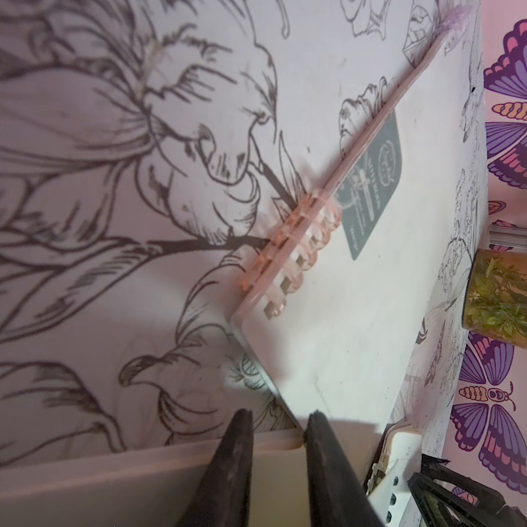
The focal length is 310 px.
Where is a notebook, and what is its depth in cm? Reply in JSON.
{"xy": [341, 279], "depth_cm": 12.9}
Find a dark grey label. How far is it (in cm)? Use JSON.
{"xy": [366, 191], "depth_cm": 13.5}
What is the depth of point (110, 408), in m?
0.068
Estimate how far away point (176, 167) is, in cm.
7.1
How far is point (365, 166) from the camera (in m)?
0.131
